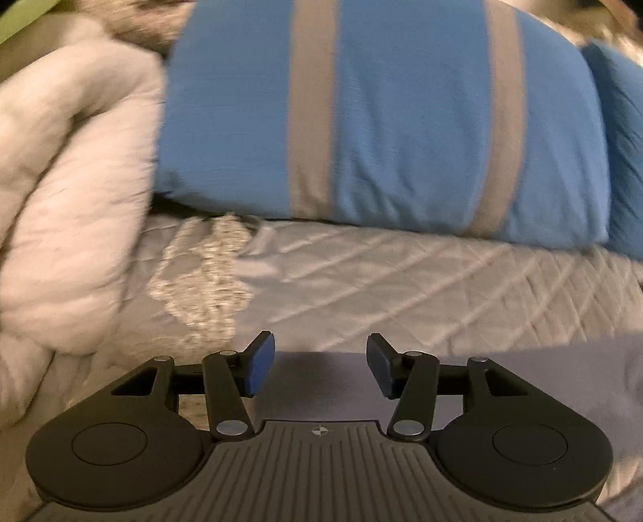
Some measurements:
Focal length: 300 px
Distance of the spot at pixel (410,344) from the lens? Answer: 21.8 cm.
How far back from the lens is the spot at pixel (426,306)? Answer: 24.6 cm.
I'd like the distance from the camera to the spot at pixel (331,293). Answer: 26.4 cm.
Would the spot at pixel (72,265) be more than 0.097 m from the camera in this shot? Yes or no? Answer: Yes.
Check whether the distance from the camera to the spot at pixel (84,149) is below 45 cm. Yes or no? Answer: Yes.
